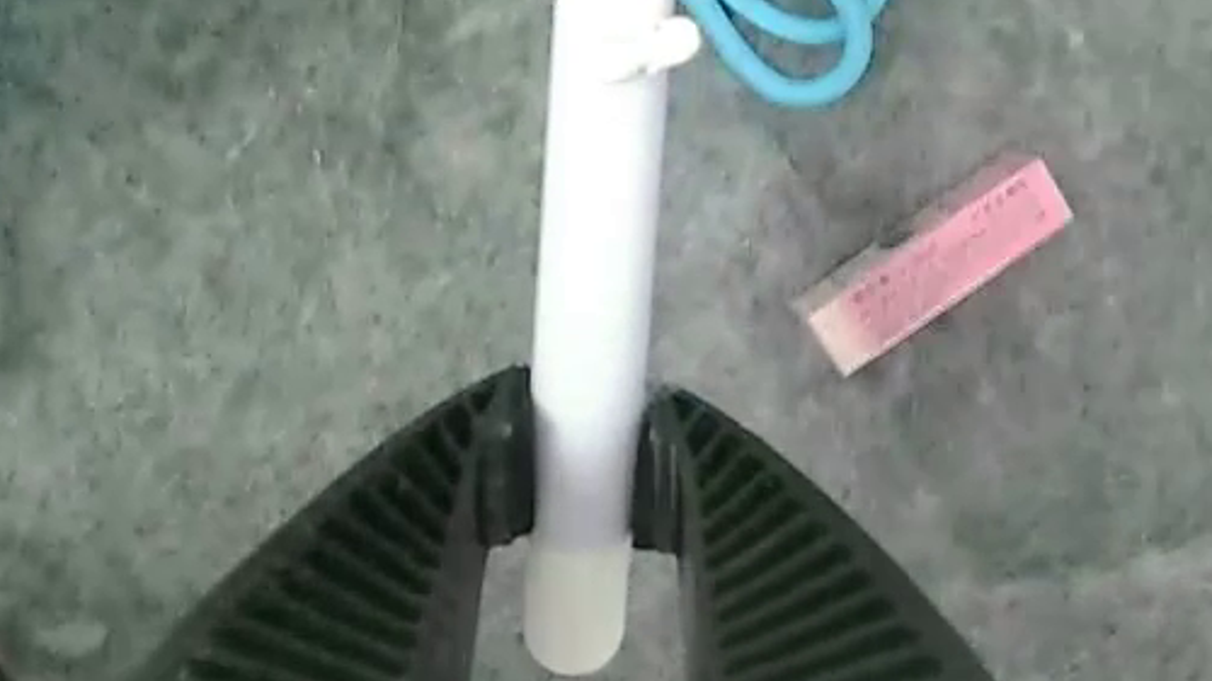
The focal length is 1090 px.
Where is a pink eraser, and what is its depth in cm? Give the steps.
Position in the image: (934, 265)
Endpoints: (820, 340), (1052, 178)
Span in pixels = sqrt((1052 - 820)**2 + (340 - 178)**2) = 283 px
Real span ~ 5.9 cm
Distance from the camera = focal length * real span / span in pixels = 1090 * 5.9 / 283 = 22.7 cm
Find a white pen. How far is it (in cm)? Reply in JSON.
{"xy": [612, 20], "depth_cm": 11.3}
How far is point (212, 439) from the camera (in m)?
0.230
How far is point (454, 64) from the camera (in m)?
0.223
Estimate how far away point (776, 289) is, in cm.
23.6
